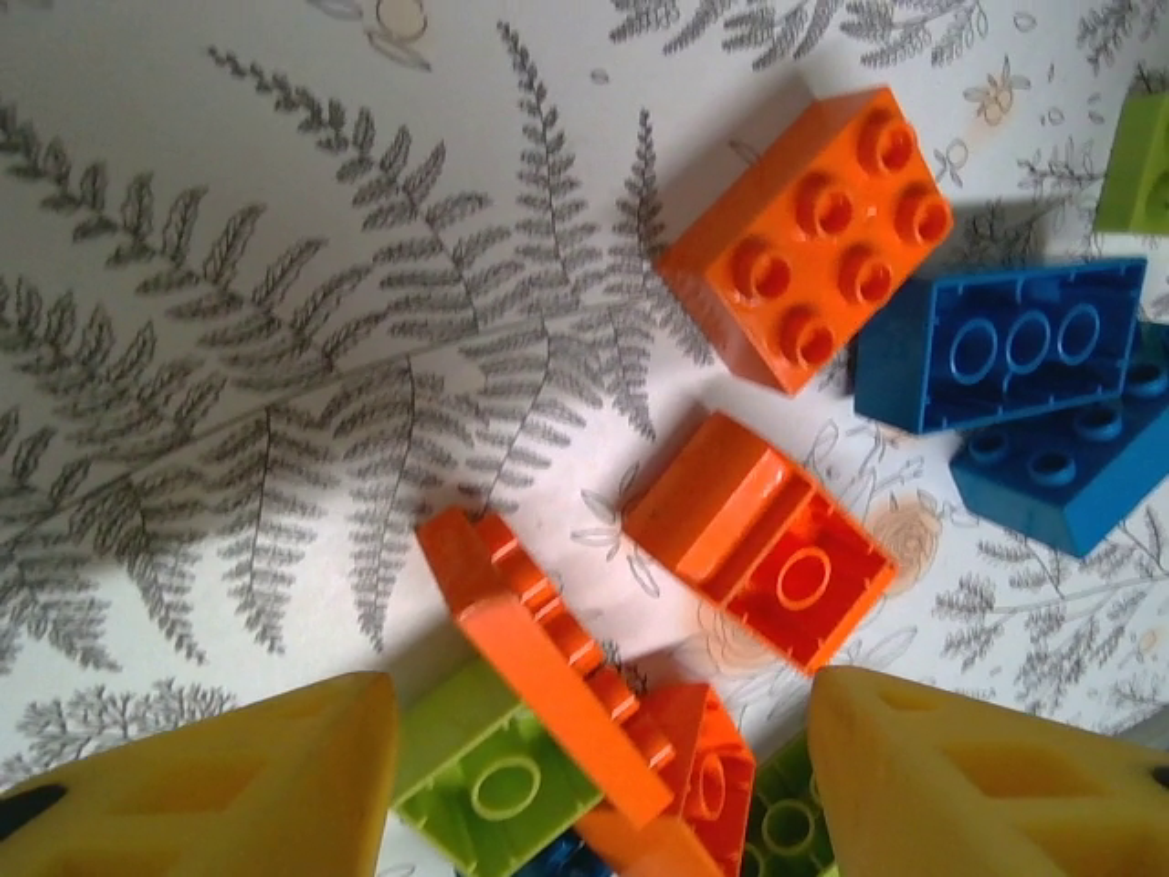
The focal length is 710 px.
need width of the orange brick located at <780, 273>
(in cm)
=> About 3.5 centimetres across.
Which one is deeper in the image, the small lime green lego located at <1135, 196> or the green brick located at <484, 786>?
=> The small lime green lego, by depth.
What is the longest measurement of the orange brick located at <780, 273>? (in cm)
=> I'd guess 5.0 centimetres.
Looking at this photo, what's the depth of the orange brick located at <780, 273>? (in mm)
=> 122 millimetres or so.
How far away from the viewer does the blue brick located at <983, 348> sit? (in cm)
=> Maybe 14.9 centimetres.
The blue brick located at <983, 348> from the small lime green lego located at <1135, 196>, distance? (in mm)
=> Best guess: 67 millimetres.
